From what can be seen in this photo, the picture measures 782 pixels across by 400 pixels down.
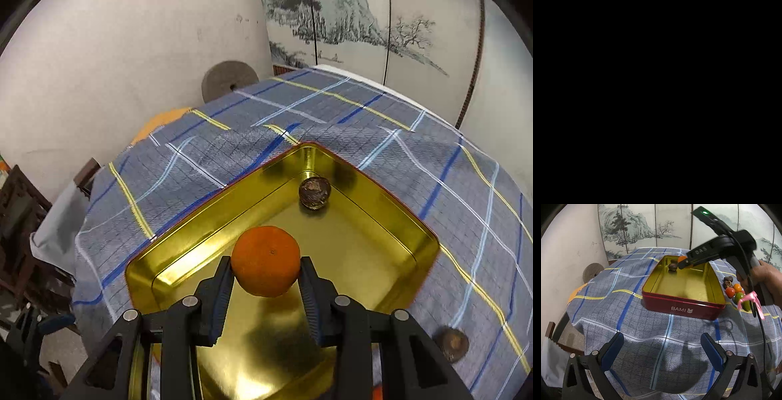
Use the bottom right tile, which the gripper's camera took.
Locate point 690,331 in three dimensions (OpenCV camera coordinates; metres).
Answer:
(0.052, 0.045, 0.158)

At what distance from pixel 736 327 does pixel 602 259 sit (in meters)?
1.941

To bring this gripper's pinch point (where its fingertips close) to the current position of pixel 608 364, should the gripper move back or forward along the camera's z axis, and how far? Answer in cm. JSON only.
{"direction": "back", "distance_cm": 7.1}

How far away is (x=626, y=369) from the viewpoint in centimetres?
11.5

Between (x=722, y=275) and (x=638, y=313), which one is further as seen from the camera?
(x=722, y=275)

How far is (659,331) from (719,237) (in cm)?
18.0

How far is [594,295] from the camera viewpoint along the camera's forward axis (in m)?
0.250

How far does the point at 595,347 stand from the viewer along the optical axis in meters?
0.141

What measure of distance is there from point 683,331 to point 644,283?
17.9 centimetres

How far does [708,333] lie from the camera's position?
0.162 metres

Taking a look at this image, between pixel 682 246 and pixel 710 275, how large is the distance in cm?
82.6

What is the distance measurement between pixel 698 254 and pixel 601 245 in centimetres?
185.4

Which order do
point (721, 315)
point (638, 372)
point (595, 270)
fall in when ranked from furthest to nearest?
1. point (595, 270)
2. point (721, 315)
3. point (638, 372)

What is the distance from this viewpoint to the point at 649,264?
1.127 feet

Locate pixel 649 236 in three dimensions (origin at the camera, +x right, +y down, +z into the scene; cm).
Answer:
(-16.5, -93.4, 97.3)

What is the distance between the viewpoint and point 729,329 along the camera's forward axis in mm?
150

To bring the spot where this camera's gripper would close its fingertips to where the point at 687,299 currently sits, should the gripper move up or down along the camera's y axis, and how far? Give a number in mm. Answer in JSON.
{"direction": "up", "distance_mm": 47}

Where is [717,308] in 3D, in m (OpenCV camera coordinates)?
(0.106, 0.005, 0.154)

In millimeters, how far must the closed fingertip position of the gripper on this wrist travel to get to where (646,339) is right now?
42

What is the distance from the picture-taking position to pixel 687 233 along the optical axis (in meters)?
0.716

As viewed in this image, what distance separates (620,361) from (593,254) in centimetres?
176.2

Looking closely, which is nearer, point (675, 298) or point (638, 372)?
point (638, 372)

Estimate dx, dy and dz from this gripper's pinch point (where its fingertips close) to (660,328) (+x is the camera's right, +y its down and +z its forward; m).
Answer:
(-0.003, 0.007, 0.035)

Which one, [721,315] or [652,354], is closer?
[652,354]

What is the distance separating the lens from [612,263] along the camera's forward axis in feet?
4.750

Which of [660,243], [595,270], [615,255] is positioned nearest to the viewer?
[660,243]

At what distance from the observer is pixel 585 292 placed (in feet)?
0.803
